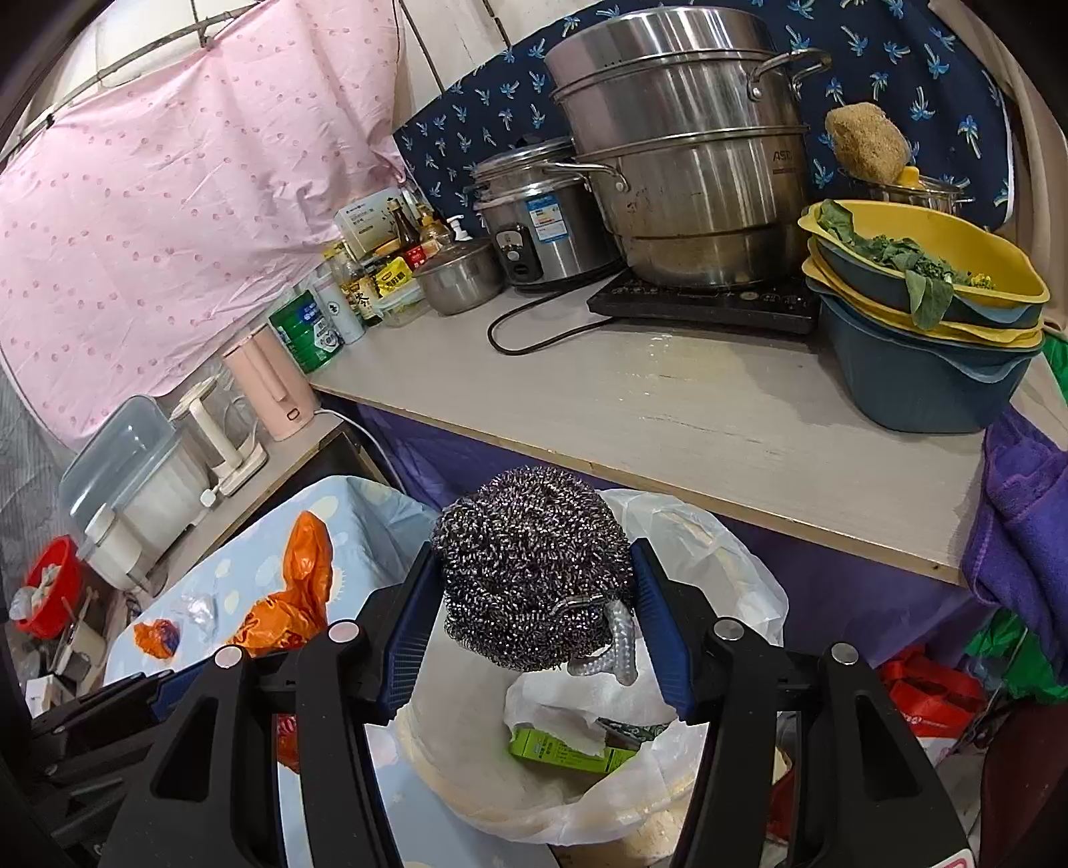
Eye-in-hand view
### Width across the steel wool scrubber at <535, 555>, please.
Somewhere near 4.8 centimetres.

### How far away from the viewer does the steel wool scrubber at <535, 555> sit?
The steel wool scrubber at <535, 555> sits about 9.8 centimetres away.

